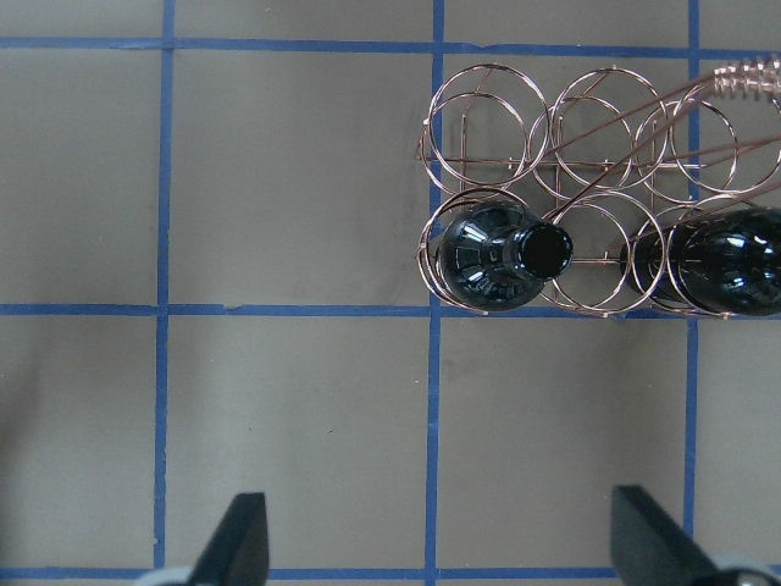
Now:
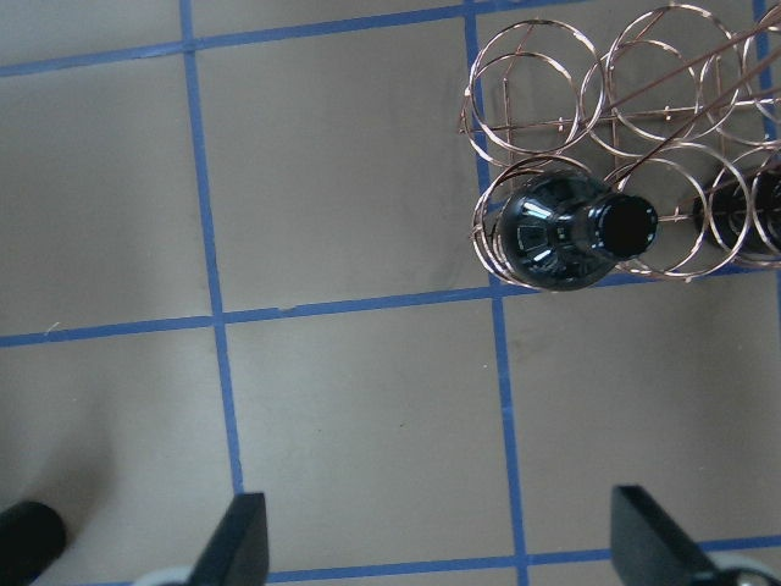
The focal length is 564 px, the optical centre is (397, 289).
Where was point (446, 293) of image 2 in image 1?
[387, 308]
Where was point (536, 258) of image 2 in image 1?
[470, 278]
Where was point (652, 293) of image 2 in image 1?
[575, 328]
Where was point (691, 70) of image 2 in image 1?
[627, 127]
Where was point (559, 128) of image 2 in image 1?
[508, 167]
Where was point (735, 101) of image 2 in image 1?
[661, 161]
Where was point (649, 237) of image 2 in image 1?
[564, 262]
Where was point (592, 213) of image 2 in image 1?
[517, 236]
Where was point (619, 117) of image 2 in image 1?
[560, 163]
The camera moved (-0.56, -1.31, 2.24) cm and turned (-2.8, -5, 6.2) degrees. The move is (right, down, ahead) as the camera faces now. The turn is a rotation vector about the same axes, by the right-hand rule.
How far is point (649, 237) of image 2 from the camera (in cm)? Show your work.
Same point in image 1: (564, 262)
Lens distortion: small
Without the rotation = (564, 262) rotated by (2.8, 5, -6.2) degrees = (614, 212)
Shift in x = 614 - 649 = -35 px
Pixels from centre = 614 - 397 = 217 px
Depth = (focal length * move right - pixels from centre * move ahead) / shift = (564 * (-0.56) - 217 * 2.24) / (-35) = (-315.84 - 486.08) / (-35) = -801.92 / (-35) = 22.9 cm
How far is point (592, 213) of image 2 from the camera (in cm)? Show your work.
Same point in image 1: (517, 236)
Lens distortion: small
Without the rotation = (517, 236) rotated by (2.8, 5, -6.2) degrees = (562, 191)
Shift in x = 562 - 592 = -30 px
Pixels from centre = 562 - 397 = 165 px
Depth = (focal length * move right - pixels from centre * move ahead) / shift = (564 * (-0.56) - 165 * 2.24) / (-30) = (-315.84 - 369.6) / (-30) = -685.44 / (-30) = 22.8 cm
